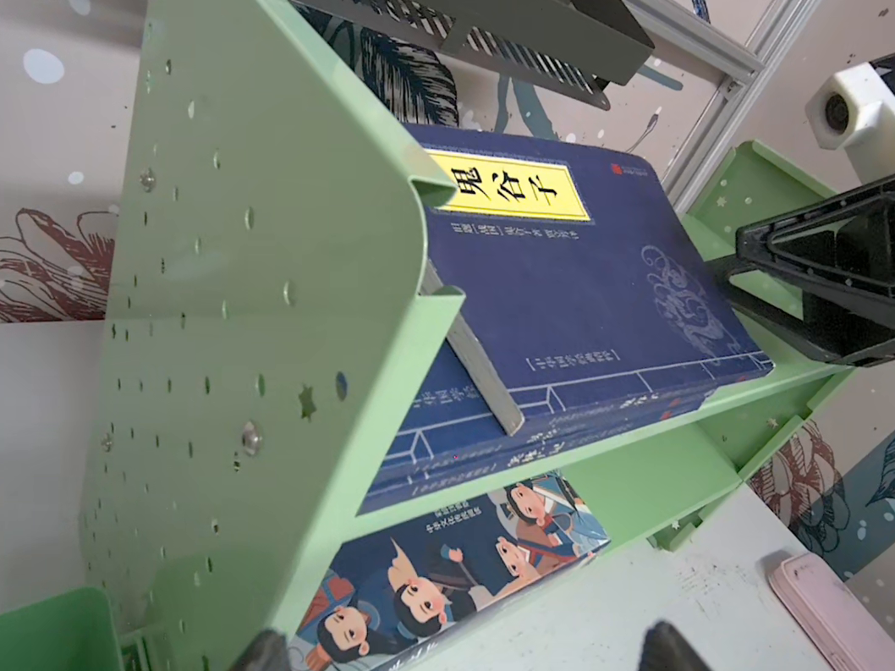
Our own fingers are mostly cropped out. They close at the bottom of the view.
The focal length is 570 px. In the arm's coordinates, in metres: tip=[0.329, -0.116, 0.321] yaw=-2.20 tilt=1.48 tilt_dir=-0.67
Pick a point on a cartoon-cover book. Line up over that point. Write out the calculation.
Cartoon-cover book: at (416, 576)
Going straight down, the gripper lands: below the image
Error right in the image ≈ 0.046 m
Error up in the image ≈ 0.126 m
Image right, in the arm's axes = (cos(yaw), sin(yaw)) = (cos(-2.20), sin(-2.20)) = (-0.589, -0.808)
Image up, in the arm's axes = (-sin(yaw), cos(yaw)) = (0.808, -0.589)
Move = error right · image right + error up · image up = 0.046 · (-0.589, -0.808) + 0.126 · (0.808, -0.589) = (0.075, -0.111) m
Goal = tip + move = (0.329, -0.116) + (0.075, -0.111) = (0.404, -0.227) m
Distance to move = √(0.075² + (-0.111)²) = 0.134 m
Lined up before moving (within 0.02 m)? 0.134 ≥ 0.02, so no
